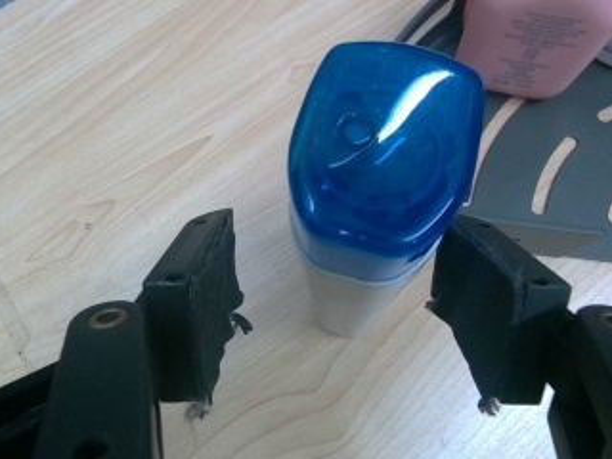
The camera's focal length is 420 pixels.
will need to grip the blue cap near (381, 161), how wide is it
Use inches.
1.2 inches
